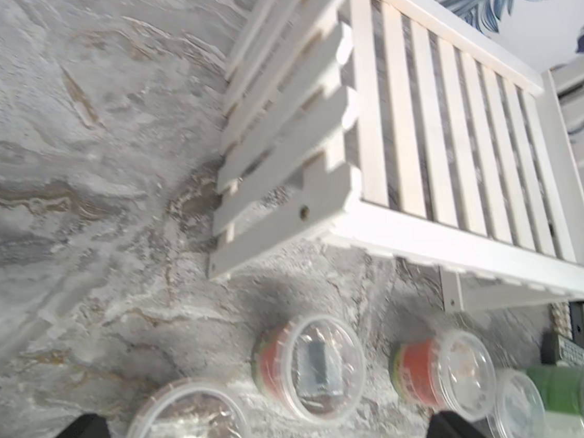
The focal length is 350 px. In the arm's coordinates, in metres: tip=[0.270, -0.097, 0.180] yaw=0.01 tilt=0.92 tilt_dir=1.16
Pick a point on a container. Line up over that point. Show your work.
Container: pixel (309, 361)
Where the gripper would land: (169, 402)
Gap right in the image ≈ 0.091 m
Gap up in the image ≈ 0.020 m
Image right, in the arm's axes = (cos(yaw), sin(yaw)) = (cos(0.01), sin(0.01)) = (1.000, 0.010)
Image up, in the arm's axes = (-sin(yaw), cos(yaw)) = (-0.010, 1.000)
Move = gap right × image right + gap up × image up = 0.091 × (1.000, 0.010) + 0.020 × (-0.010, 1.000) = (0.091, 0.021) m
Target = tip + move = (0.270, -0.097) + (0.091, 0.021) = (0.361, -0.076) m
Length of the move = √(0.091² + 0.021²) = 0.093 m
Lined up before the move (within 0.02 m)? 0.093 ≥ 0.02, so no
